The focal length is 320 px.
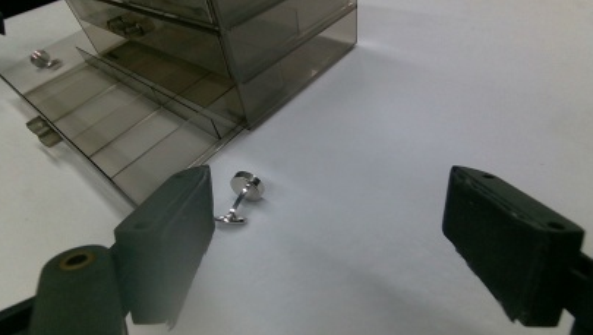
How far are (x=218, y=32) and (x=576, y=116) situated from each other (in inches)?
8.29

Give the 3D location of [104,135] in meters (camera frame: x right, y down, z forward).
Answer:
(-0.142, -0.024, 0.234)

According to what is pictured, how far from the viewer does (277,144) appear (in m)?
0.203

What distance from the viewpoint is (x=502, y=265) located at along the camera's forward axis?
0.238 ft

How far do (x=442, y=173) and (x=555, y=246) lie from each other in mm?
113

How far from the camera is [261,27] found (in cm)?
18.6

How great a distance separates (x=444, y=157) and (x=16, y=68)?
0.370 m

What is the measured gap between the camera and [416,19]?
289 millimetres

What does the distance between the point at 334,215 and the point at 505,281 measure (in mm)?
94

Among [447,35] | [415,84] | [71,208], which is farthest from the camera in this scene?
[447,35]

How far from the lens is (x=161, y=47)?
232 millimetres

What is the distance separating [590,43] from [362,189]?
0.215 m

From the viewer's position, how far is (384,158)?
183 mm

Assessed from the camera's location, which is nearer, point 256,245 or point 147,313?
point 147,313

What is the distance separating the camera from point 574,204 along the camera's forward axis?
0.148 meters

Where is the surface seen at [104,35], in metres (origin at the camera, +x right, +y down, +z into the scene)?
(-0.186, -0.128, 0.306)

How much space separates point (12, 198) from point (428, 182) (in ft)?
0.836

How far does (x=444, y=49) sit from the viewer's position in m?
0.251

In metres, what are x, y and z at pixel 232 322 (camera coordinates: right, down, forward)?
(-0.027, 0.065, 0.134)

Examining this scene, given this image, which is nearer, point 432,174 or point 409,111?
point 432,174

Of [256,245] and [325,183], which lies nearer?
[256,245]

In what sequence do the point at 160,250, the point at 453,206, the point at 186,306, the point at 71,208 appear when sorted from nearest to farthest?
1. the point at 160,250
2. the point at 453,206
3. the point at 186,306
4. the point at 71,208

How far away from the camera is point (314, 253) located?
5.89 inches
